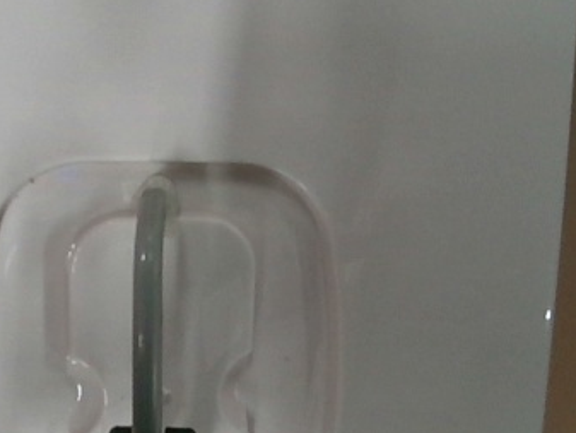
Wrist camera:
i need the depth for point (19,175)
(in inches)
approx. 7.5 in
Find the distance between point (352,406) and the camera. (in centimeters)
approx. 22.9 cm
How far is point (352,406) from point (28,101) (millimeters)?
approx. 145 mm
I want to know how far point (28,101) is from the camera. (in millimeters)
approx. 187 mm
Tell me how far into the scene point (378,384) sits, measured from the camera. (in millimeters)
approx. 232 mm
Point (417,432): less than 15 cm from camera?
no
